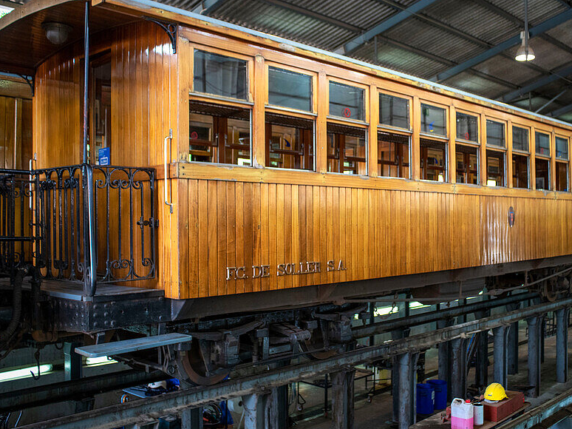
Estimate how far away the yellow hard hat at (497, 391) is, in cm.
691.0
